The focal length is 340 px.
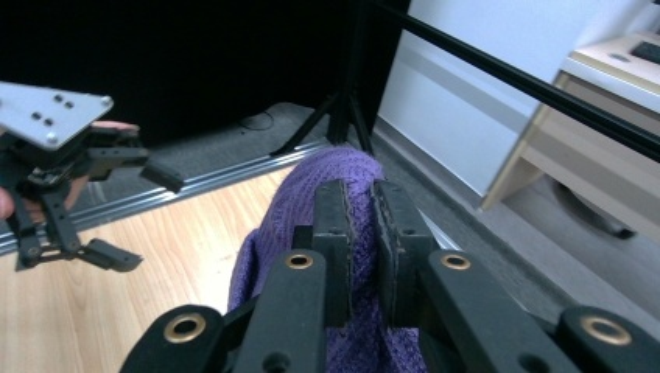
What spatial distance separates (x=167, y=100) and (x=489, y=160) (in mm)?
1362

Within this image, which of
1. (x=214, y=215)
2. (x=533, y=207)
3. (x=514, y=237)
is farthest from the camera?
(x=533, y=207)

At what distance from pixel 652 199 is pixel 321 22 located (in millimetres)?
1437

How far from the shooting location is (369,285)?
0.093m

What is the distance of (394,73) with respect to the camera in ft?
5.409

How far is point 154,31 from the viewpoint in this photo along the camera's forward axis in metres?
1.213

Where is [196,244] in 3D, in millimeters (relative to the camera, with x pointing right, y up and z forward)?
(-209, -93, 532)

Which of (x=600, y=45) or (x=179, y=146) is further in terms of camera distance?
(x=179, y=146)

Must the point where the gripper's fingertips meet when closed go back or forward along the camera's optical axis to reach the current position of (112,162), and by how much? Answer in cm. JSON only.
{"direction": "forward", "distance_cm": 17.8}

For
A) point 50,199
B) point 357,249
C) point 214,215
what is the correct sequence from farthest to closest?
point 214,215 → point 50,199 → point 357,249

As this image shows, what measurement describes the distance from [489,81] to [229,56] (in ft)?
3.488

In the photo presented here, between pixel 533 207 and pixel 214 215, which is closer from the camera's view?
pixel 214 215

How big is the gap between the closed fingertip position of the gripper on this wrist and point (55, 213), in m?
0.243

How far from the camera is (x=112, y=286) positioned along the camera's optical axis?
0.466 metres

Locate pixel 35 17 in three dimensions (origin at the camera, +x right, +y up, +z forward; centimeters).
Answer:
(-87.7, 50.2, 100.4)

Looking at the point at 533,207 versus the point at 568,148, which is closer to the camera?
the point at 568,148

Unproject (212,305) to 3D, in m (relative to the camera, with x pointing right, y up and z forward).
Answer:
(-0.161, -0.164, 0.464)

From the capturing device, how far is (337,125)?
1.654 m

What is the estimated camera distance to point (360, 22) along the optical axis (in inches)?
51.10

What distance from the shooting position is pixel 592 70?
1032 mm

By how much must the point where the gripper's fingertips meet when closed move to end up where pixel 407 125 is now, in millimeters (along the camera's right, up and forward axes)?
(380, 314, 1586)

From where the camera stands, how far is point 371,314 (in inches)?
3.65

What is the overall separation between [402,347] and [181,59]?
58.47 inches

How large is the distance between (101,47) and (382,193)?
4.594 ft

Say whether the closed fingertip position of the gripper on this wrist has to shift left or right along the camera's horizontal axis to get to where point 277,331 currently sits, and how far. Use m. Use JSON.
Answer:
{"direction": "left", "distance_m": 0.017}

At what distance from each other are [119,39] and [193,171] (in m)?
0.557

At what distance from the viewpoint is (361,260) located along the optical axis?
0.093 meters
